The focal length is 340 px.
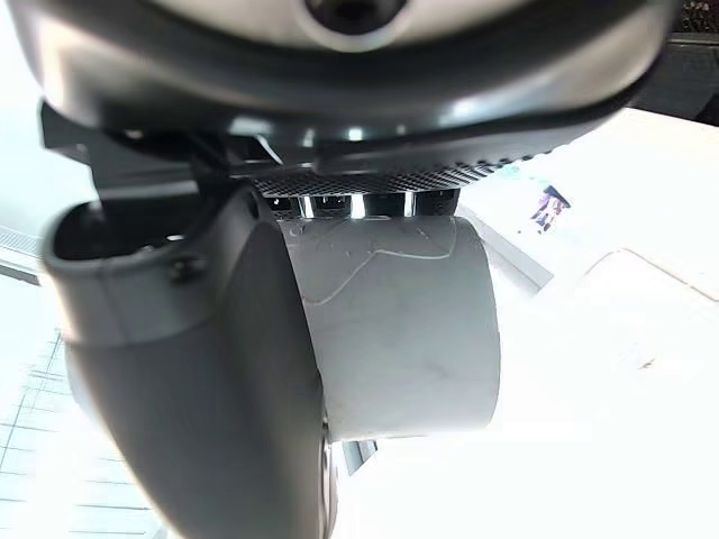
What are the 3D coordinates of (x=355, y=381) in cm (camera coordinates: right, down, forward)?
(-0.3, 2.7, 8.7)

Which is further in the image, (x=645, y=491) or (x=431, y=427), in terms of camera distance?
(x=645, y=491)

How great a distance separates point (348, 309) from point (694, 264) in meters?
0.897

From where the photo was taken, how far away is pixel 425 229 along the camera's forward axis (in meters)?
0.097

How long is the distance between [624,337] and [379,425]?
36.21 inches

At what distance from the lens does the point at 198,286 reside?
4.7cm

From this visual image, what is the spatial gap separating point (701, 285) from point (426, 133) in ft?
3.203

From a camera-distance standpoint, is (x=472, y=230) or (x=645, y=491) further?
(x=645, y=491)

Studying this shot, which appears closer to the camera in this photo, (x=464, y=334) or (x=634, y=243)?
(x=464, y=334)

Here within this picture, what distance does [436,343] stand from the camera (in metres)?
0.089

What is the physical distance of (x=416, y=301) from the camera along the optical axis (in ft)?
0.293

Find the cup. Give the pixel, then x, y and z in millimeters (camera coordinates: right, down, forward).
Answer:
[404, 326], at (10, 13, 88)

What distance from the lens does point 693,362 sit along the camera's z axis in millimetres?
685

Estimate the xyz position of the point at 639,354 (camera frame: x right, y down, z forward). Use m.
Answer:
(0.624, 0.177, 0.762)

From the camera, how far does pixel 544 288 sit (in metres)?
1.001

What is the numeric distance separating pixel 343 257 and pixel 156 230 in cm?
4.8

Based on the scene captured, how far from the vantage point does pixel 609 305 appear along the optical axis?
82.8cm

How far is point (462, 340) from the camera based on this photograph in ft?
0.293
